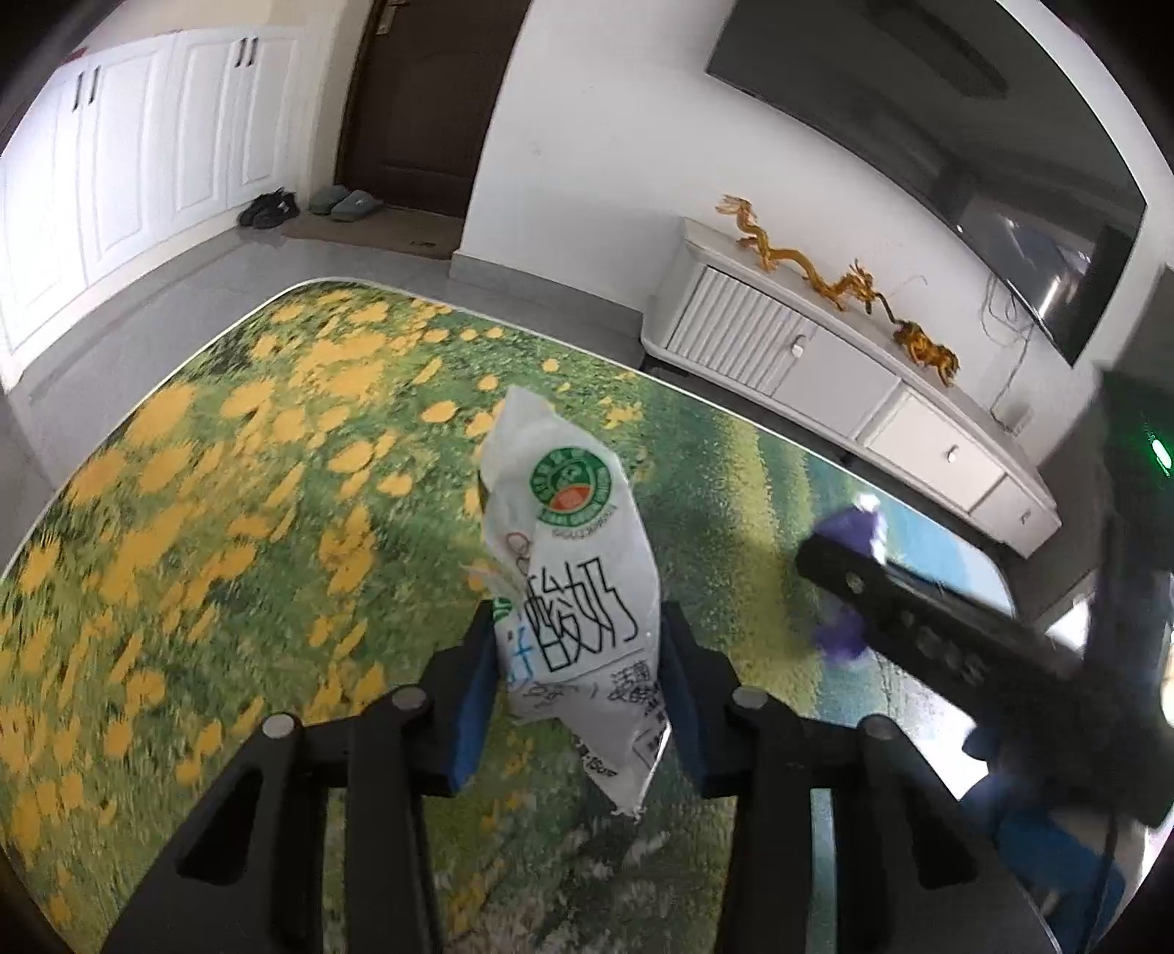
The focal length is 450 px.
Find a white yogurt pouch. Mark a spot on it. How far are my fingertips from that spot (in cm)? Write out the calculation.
Where the fingertips would meet: pixel (579, 612), depth ≈ 13.1 cm
White yogurt pouch: pixel (577, 588), depth ≈ 9.0 cm
Ahead = object depth − fingertip depth = 9.0 − 13.1 = -4.1 cm
Right of the fingertips ≈ 0.0 cm
Down from the fingertips ≈ -1.6 cm
Total distance = √(ahead² + right² + down²) = √((-4.1)² + 0.0² + (-1.6)²) = 4.4 cm
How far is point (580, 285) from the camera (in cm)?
121.4
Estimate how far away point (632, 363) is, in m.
1.161
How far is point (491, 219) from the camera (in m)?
1.111
